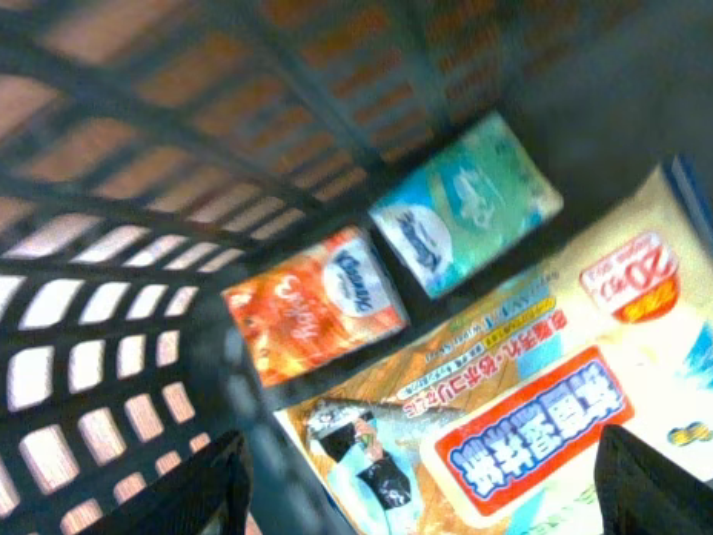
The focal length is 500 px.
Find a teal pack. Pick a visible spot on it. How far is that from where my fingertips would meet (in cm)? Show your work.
Where the fingertips would meet: pixel (422, 454), depth ≈ 9.5 cm
Teal pack: pixel (475, 199), depth ≈ 22.3 cm
Ahead = object depth - fingertip depth = 22.3 - 9.5 = 12.8 cm
Right of the fingertips ≈ 2.2 cm
Down from the fingertips ≈ -6.9 cm
Total distance = √(ahead² + right² + down²) = √(12.8² + 2.2² + (-6.9)²) = 14.7 cm
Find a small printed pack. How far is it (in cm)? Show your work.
Pixel: (314, 308)
Edge pixels: (244, 336), (385, 273)
Size in the image = √((385 - 244)² + (336 - 273)²) = 154 px
Physical size ≈ 7.3 cm
Distance = focal length · physical size / size in the image = 500 · 7.3 / 154 = 23.7 cm
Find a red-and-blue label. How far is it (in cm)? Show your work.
Pixel: (509, 448)
Edge pixels: (456, 482), (615, 379)
Size in the image = √((615 - 456)² + (482 - 379)²) = 189 px
Physical size ≈ 8.3 cm
Distance = focal length · physical size / size in the image = 500 · 8.3 / 189 = 22.0 cm
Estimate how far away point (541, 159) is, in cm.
24.9
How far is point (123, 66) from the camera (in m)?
0.11
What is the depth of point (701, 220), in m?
0.21
